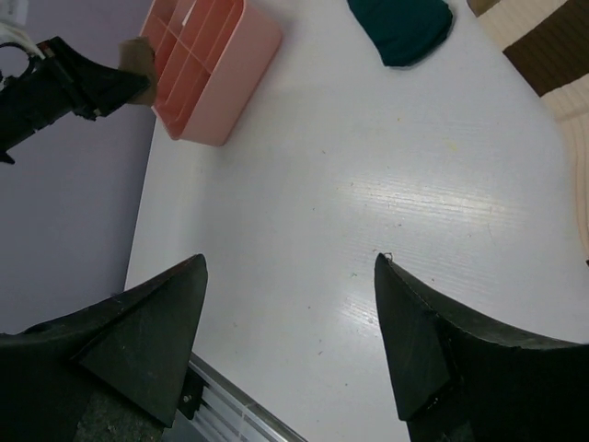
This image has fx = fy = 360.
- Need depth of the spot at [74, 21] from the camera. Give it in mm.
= 697
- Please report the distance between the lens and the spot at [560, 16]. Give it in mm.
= 308
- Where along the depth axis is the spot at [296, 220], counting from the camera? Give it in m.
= 0.493
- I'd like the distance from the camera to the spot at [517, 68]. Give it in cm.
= 32.7
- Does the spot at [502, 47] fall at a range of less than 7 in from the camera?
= No.
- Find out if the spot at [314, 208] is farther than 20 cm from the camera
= Yes.
